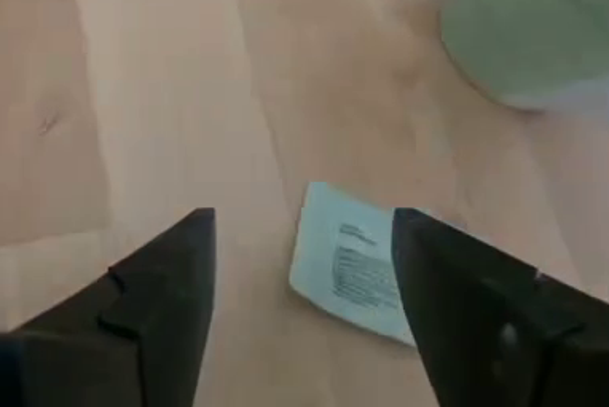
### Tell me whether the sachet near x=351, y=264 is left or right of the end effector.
I'd say right.

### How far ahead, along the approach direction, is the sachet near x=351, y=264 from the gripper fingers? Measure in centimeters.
2cm along the approach axis.

